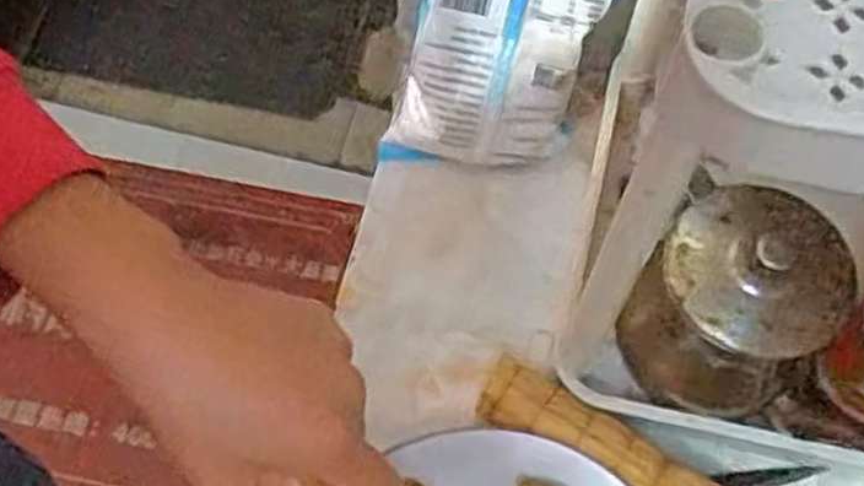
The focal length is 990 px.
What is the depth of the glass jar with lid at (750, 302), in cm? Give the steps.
Edges: (796, 196), (660, 405)
Actual size ≈ 11.7 cm
Size in pixels = √((796 − 660)² + (405 − 196)²) = 249 px
Distance = focal length × actual size / size in pixels = 990 × 11.7 / 249 = 46.5 cm
